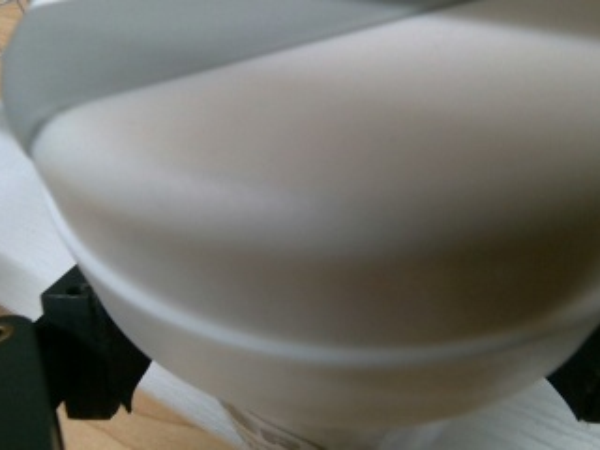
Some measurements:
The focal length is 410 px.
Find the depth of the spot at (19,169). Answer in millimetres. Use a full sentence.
From the lens, the spot at (19,169) is about 213 mm away.

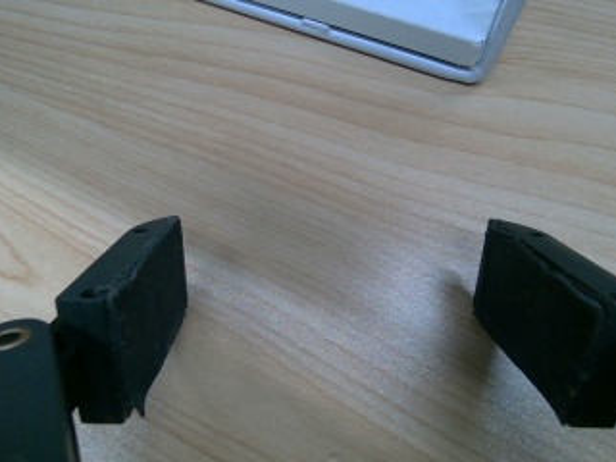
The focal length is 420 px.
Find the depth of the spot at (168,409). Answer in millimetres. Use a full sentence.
From the lens, the spot at (168,409) is about 91 mm away.

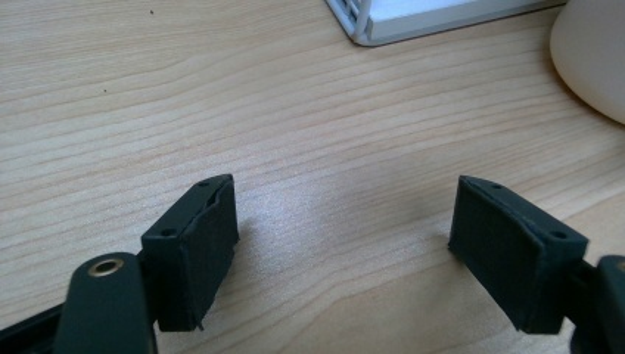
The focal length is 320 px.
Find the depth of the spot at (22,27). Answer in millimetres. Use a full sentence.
From the lens, the spot at (22,27) is about 157 mm away.

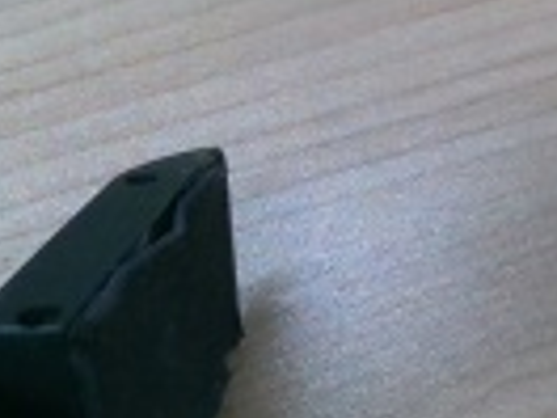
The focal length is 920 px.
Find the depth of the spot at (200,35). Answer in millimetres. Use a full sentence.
From the lens, the spot at (200,35) is about 129 mm away.

